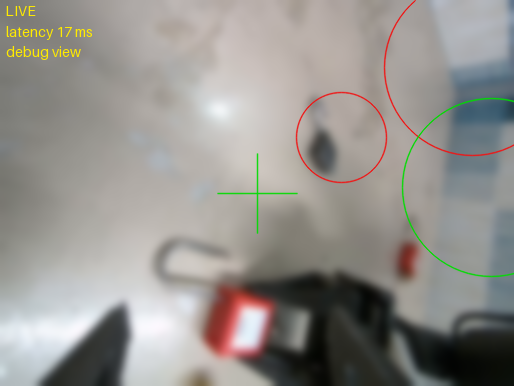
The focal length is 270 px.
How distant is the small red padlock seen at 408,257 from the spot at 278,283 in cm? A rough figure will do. 38 centimeters
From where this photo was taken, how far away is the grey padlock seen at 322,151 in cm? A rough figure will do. 27 centimeters
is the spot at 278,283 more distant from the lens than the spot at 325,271 no
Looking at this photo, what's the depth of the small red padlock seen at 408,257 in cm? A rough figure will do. 53 centimeters
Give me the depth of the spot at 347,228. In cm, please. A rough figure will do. 36 centimeters
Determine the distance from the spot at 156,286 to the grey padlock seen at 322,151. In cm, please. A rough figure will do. 19 centimeters
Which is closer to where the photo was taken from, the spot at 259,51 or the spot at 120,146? the spot at 120,146
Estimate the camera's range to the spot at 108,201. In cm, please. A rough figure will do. 14 centimeters
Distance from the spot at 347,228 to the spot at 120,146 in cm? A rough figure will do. 29 centimeters
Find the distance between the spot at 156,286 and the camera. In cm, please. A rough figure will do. 17 centimeters
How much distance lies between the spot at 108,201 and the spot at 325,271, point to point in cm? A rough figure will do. 26 centimeters
